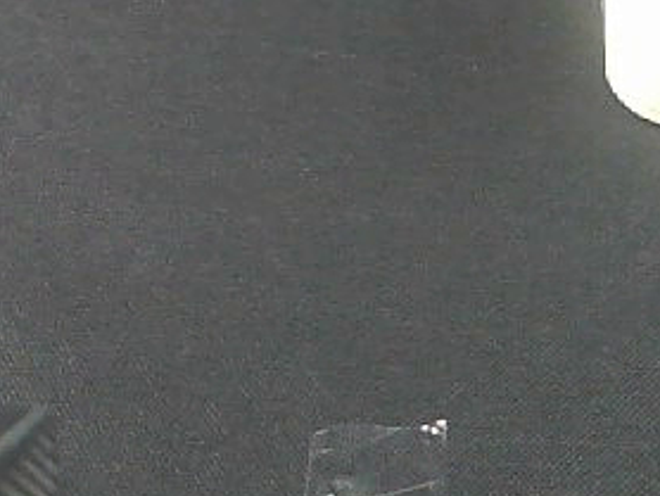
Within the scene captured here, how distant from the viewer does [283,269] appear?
1.436ft

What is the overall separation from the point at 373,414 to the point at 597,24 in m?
0.205

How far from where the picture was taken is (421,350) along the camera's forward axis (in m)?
0.411

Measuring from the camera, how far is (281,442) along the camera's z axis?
15.60 inches

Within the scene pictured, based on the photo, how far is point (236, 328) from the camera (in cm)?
42.5

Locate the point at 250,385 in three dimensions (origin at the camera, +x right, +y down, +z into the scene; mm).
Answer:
(-27, 47, 410)

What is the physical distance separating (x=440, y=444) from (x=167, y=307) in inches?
4.42

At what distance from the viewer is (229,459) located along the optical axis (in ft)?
1.295

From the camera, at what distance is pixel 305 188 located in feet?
1.506

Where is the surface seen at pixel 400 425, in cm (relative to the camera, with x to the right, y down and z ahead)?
(2.3, 5.9, 39.5)

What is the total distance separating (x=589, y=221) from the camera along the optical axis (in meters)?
0.436

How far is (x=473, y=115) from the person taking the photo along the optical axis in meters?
0.472

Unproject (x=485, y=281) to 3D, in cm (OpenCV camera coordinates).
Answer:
(5.6, 1.2, 42.5)

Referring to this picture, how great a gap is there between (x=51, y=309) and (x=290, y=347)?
8.9cm

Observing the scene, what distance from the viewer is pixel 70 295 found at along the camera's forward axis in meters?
0.440

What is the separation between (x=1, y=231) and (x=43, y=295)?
1.46 inches

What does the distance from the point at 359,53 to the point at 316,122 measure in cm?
4.2

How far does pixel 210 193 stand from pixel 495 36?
14.0 cm
